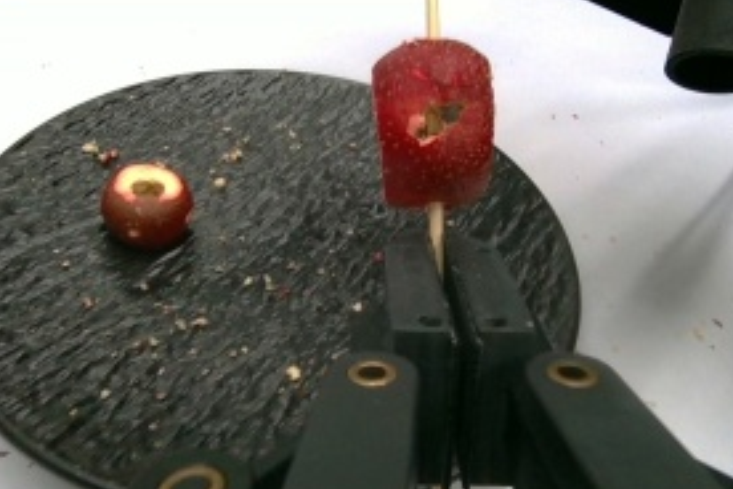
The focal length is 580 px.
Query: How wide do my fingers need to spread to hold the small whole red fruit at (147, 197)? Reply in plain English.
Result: 3 centimeters wide.
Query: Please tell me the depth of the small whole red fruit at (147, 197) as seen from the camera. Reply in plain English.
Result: The small whole red fruit at (147, 197) sits about 19 centimeters away.
